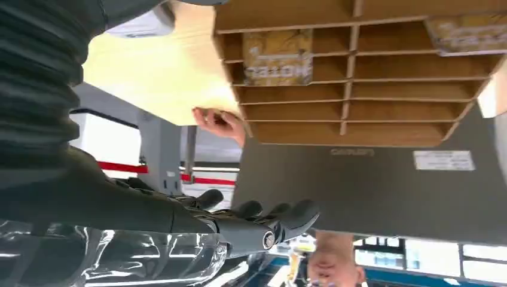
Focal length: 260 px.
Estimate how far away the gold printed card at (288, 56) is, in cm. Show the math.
Physical size ≈ 5.8 cm
Edge pixels: (243, 58), (313, 56)
Size in the image = √((313 − 243)² + (58 − 56)²) = 70 px
Depth = focal length × physical size / size in the image = 260 × 5.8 / 70 = 21.5 cm
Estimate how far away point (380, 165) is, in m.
0.355
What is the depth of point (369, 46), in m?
0.199
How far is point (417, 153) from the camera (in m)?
0.345
